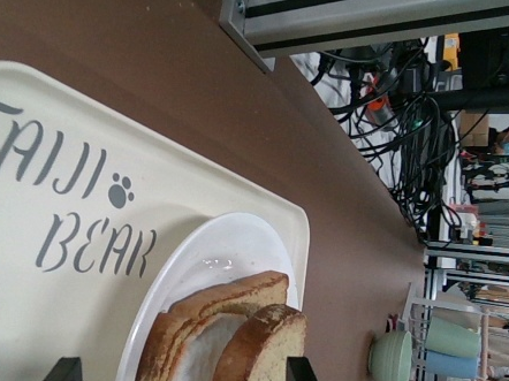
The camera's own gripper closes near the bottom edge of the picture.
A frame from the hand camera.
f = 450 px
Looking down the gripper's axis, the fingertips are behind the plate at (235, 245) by 0.169 meters.
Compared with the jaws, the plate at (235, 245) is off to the right.
